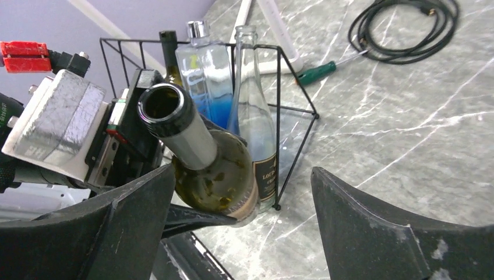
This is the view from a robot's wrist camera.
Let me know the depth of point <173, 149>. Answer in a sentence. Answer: The camera depth at point <173, 149> is 15cm.
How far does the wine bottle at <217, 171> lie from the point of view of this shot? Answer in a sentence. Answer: The wine bottle at <217, 171> lies at roughly 20cm from the camera.
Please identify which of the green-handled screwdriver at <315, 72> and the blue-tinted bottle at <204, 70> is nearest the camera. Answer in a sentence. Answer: Comparing the green-handled screwdriver at <315, 72> with the blue-tinted bottle at <204, 70>, the nearer to the camera is the blue-tinted bottle.
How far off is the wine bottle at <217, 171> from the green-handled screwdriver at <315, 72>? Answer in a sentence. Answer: Going straight from the green-handled screwdriver at <315, 72> to the wine bottle at <217, 171> covers 40cm.
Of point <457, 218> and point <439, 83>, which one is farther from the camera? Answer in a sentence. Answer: Between point <439, 83> and point <457, 218>, the more distant from the lens is point <439, 83>.
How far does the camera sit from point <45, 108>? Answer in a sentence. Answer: Judging by eye, point <45, 108> is 12cm from the camera.
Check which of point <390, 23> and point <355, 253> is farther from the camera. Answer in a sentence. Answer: Seen from the camera, of point <390, 23> and point <355, 253> the further one is point <390, 23>.
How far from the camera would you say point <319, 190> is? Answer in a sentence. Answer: The distance from the camera to point <319, 190> is 13cm.
